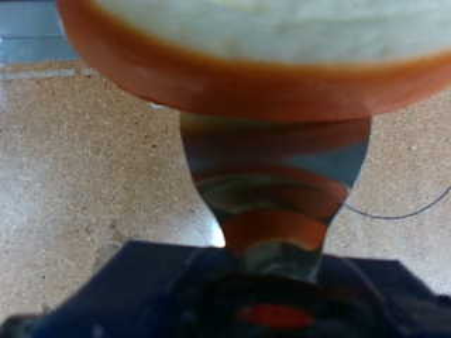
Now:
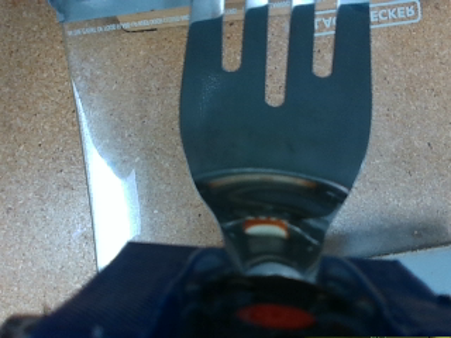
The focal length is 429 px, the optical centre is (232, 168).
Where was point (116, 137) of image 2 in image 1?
out of view
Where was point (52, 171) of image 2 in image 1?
out of view
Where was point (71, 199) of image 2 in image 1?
out of view
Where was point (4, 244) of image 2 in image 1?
out of view
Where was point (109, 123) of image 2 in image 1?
out of view
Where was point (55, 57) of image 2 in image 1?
out of view
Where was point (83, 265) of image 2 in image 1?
out of view
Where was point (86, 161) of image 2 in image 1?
out of view
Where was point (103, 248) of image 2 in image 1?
out of view
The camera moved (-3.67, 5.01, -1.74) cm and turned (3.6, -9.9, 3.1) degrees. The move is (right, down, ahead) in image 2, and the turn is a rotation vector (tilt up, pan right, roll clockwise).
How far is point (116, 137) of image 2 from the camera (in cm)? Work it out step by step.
Same point in image 1: out of view, so can't triangulate
Estimated depth ~ 26.5 cm
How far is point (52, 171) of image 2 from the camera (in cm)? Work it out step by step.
Same point in image 1: out of view, so can't triangulate
Estimated depth ~ 26.3 cm
